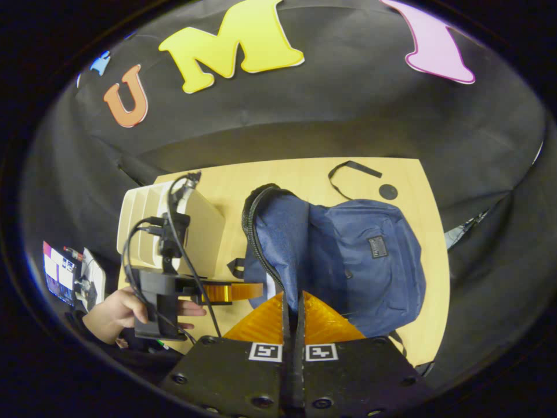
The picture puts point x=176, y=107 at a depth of 48.6cm.
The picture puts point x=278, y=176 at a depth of 62.1cm.
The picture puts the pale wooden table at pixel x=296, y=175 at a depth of 60.2cm.
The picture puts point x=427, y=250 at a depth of 34.9cm.
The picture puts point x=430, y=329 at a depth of 23.9cm.
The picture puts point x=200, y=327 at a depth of 41.0cm.
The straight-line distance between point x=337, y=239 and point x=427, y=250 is 23.6cm.
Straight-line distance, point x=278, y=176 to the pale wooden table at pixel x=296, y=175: 6.0cm.
